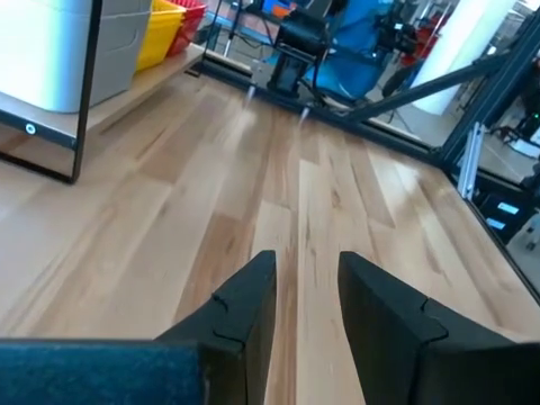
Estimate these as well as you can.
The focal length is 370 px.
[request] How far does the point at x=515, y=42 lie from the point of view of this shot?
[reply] 62.3 cm
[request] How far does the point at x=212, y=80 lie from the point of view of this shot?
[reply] 66.4 cm
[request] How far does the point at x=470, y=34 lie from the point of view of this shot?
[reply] 253.8 cm
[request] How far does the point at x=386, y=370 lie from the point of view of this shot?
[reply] 7.2 cm
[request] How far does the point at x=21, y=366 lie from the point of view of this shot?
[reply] 3.5 cm
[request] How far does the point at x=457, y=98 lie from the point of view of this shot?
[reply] 72.2 cm
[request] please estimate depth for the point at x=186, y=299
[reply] 25.7 cm
